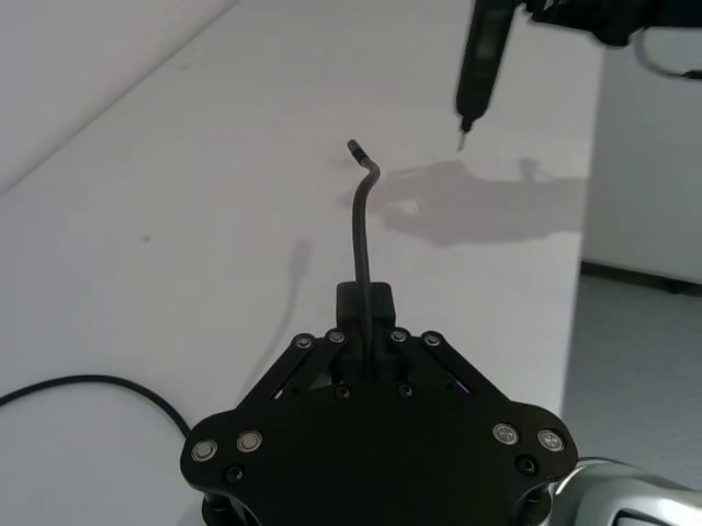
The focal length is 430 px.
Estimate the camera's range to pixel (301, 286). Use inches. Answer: 12.3 inches
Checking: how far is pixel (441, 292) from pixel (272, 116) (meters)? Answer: 0.269 meters
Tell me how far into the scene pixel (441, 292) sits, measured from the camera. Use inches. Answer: 11.9 inches
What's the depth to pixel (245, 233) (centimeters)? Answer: 34.8 centimeters
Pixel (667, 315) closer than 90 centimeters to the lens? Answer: nope
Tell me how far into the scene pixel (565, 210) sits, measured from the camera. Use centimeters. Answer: 34.0 centimeters
